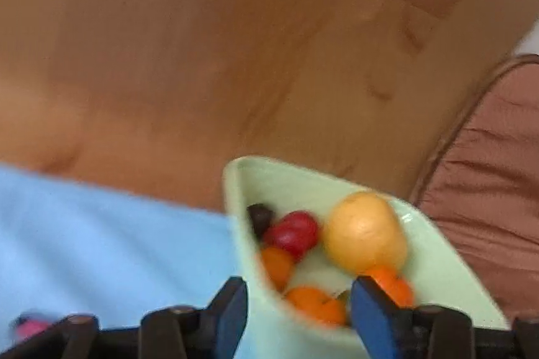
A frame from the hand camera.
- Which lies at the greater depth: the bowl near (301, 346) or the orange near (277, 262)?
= orange
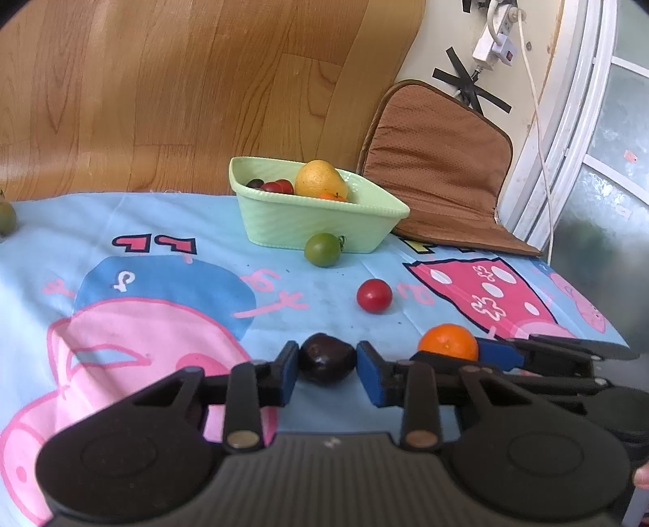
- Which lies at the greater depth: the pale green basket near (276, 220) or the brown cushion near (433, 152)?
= brown cushion
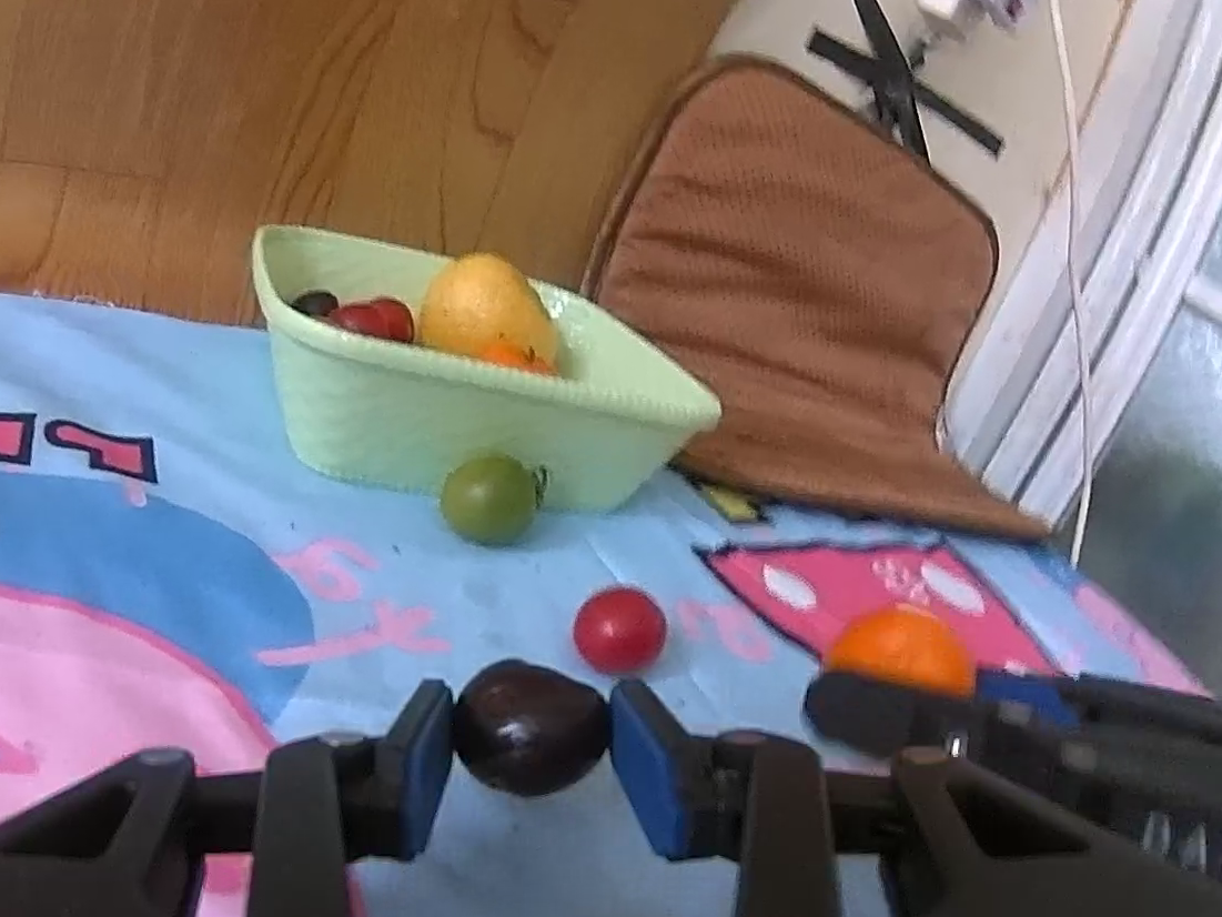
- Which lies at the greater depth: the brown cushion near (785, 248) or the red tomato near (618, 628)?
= brown cushion
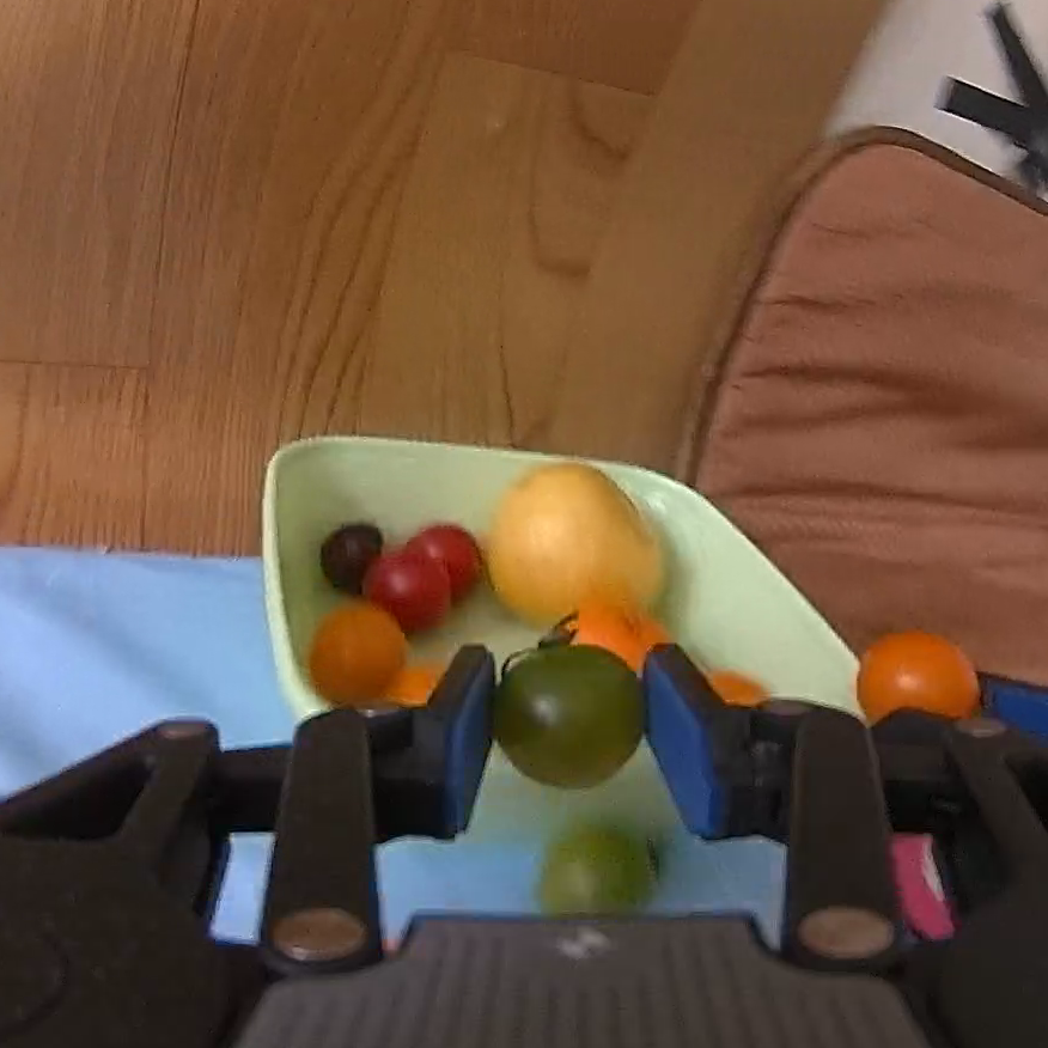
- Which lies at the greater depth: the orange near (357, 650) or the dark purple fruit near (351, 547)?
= dark purple fruit
